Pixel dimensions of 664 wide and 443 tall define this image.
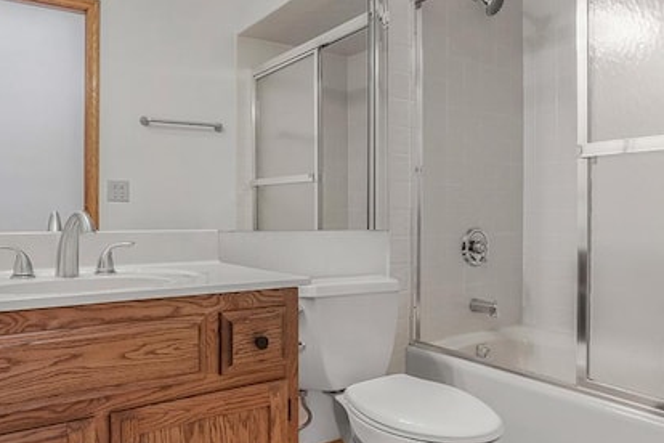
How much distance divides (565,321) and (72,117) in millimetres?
2144

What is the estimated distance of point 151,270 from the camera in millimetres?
1557

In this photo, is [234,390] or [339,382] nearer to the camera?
[234,390]

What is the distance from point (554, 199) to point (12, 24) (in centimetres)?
227

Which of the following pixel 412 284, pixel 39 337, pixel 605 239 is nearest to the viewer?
pixel 39 337

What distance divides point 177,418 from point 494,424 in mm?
809

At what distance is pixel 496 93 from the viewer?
262cm

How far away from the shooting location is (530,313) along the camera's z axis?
8.54ft

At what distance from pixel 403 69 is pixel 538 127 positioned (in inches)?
34.0

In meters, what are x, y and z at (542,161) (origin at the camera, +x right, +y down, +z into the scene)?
(1.00, -0.29, 2.66)

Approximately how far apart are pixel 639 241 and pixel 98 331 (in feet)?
5.45

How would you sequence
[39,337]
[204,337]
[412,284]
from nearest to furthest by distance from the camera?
[39,337] < [204,337] < [412,284]

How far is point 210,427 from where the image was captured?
1199 millimetres

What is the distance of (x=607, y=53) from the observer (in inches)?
69.7

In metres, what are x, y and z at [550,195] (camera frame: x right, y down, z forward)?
(1.02, -0.13, 2.62)

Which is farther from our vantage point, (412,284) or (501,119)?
(501,119)

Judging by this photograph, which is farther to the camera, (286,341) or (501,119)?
(501,119)

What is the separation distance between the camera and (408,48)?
2.23 m

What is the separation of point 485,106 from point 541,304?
3.13 ft

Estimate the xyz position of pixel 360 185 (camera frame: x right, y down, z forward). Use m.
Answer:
(0.11, -0.14, 2.13)

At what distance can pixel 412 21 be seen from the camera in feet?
7.39

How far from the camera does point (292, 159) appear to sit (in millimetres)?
1973

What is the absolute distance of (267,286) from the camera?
1277 mm
